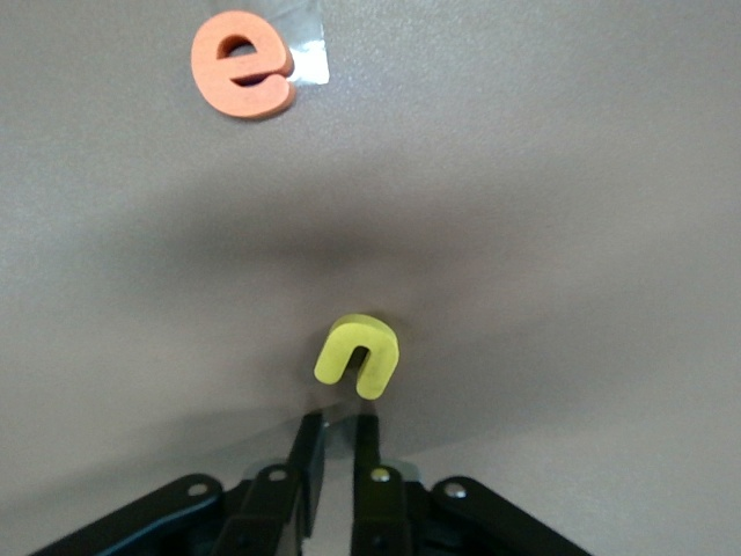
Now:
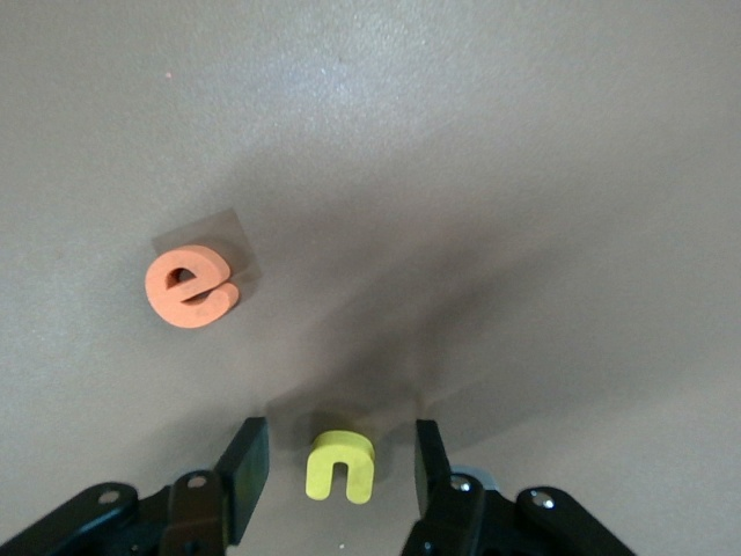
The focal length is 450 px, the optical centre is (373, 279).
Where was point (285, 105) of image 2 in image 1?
out of view
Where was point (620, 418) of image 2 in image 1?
[657, 335]
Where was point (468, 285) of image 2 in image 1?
[549, 147]
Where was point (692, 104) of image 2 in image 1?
out of view
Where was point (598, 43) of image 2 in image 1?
out of view
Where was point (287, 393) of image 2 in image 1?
[318, 230]
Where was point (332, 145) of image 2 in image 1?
out of view
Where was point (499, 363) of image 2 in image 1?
[556, 245]
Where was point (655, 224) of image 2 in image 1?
out of view
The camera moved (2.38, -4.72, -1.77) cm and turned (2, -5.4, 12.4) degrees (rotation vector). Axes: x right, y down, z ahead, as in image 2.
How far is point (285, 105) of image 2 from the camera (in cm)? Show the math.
In image 1: out of view, so can't triangulate
Estimated depth ≈ 13.1 cm
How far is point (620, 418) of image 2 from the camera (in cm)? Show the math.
In image 1: (657, 335)
Lens distortion: small
Corrected for the turn = (657, 335) rotated by (-2, 5.4, -12.4) degrees = (729, 284)
Disparity in y = 284 − 418 = -134 px
Pixels from centre = 284 − 279 = 5 px
Depth = (focal length × move down − pixels from centre × move ahead) ÷ disparity = (450 × (-4.72) − 5 × (-1.77)) ÷ (-134) = (-2124 − (-8.85)) ÷ (-134) = -2115.15 ÷ (-134) = 15.8 cm
